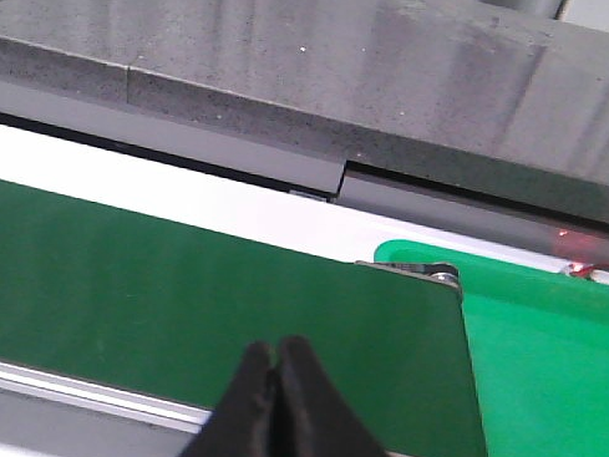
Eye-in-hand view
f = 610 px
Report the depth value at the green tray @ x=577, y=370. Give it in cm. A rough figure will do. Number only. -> 50
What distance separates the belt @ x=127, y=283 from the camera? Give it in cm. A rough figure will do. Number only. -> 37
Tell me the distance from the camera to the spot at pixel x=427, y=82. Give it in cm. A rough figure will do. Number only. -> 69
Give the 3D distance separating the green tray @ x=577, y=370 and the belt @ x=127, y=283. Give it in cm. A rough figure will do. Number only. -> 36
